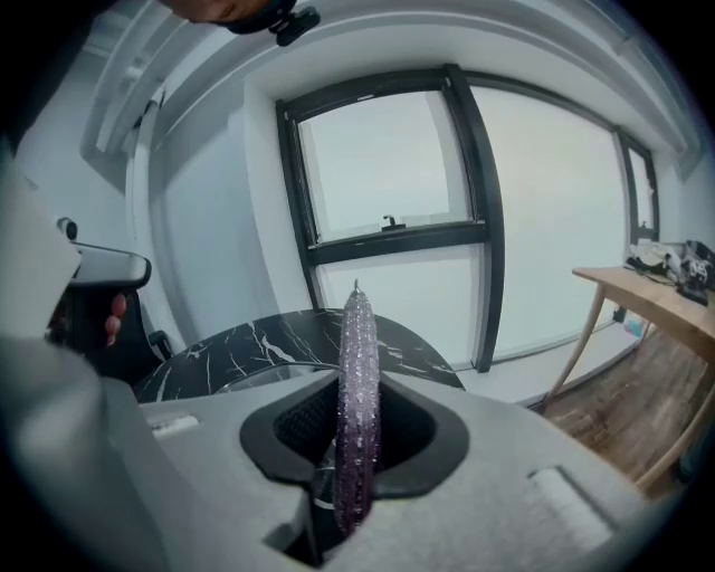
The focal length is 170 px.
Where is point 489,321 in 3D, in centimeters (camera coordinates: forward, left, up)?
(72.3, -66.5, -17.7)

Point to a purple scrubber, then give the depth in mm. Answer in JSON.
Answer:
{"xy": [359, 391], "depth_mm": 75}

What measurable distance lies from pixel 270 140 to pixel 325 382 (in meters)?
0.956

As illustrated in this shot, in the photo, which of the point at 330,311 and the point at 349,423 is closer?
the point at 349,423

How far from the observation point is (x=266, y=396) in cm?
6.1

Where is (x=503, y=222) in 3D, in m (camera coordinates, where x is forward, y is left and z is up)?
(0.584, -0.636, 0.282)

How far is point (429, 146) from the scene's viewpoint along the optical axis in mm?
632

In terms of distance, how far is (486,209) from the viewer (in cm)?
59.5

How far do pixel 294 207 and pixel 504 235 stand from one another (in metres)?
0.979

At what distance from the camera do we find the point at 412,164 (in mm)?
677

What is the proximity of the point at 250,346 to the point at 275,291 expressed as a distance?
24.8 centimetres

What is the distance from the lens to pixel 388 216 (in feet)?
2.455

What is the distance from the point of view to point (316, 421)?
0.068 meters

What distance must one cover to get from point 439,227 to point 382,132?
0.544 meters

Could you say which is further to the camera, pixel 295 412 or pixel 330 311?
pixel 330 311

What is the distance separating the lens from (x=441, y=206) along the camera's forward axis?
718 mm

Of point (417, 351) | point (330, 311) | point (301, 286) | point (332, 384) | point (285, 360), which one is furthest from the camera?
point (301, 286)

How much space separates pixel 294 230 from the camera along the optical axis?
0.760 meters
